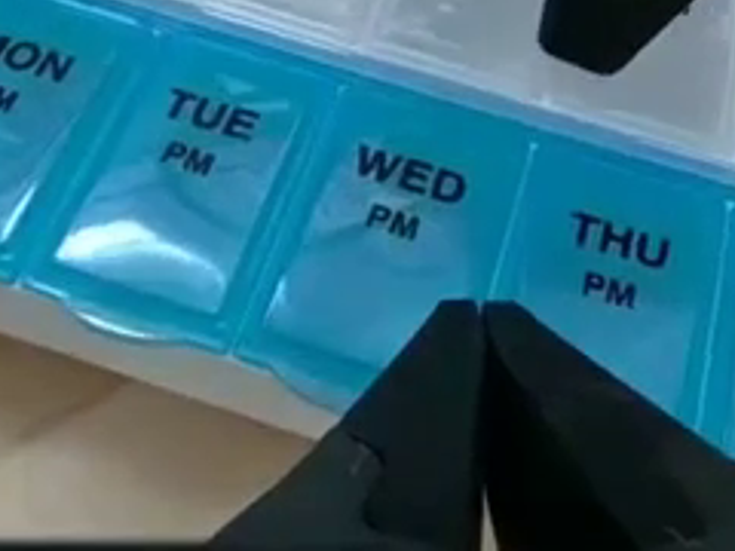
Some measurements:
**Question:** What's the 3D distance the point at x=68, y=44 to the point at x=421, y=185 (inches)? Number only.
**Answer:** 2.0

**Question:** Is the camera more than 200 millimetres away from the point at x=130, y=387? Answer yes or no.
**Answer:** No.

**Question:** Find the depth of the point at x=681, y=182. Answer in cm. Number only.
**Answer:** 12.8

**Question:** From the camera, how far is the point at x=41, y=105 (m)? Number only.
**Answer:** 0.126

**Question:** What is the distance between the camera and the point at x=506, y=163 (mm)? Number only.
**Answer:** 127

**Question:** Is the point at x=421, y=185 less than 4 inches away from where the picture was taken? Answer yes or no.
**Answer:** No.

